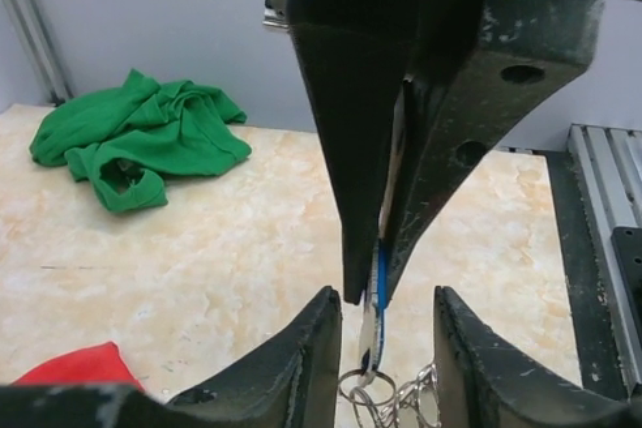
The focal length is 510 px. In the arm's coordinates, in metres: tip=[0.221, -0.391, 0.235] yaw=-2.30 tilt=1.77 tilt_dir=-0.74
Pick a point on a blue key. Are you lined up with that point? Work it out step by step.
Blue key: at (381, 292)
Where the gripper would land, going straight down: (388, 299)
Offset right in the image ≈ -0.002 m
Offset up in the image ≈ 0.002 m
Image right, in the arm's axes = (cos(yaw), sin(yaw)) = (cos(-2.30), sin(-2.30)) = (-0.666, -0.746)
Image up, in the arm's axes = (-sin(yaw), cos(yaw)) = (0.746, -0.666)
Move = offset right * image right + offset up * image up = -0.002 * (-0.666, -0.746) + 0.002 * (0.746, -0.666) = (0.003, 0.000) m
Target = tip + move = (0.221, -0.391) + (0.003, 0.000) = (0.224, -0.391) m
Length of the move = sqrt(0.003^2 + 0.000^2) = 0.003 m
Lined up (within 0.02 m)? 0.003 < 0.02, so yes
